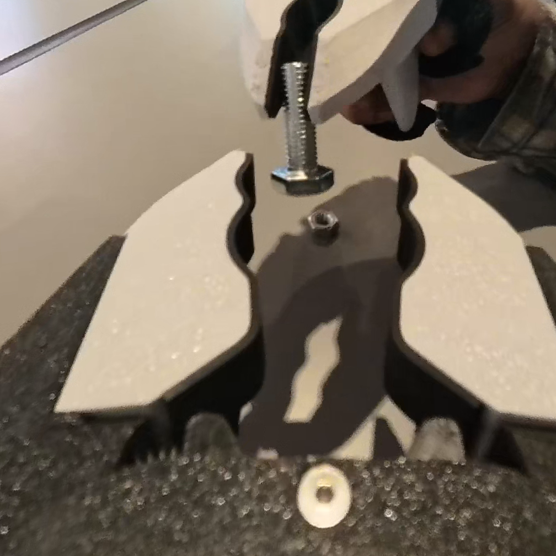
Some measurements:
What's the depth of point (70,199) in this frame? about 29.8 centimeters
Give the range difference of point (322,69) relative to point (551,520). about 6.0 centimeters
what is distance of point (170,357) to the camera about 7.5 centimeters
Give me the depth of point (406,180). about 11.4 centimeters
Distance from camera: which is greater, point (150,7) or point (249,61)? point (150,7)
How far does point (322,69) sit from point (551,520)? about 10.3 centimeters
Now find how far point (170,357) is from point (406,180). about 7.5 centimeters
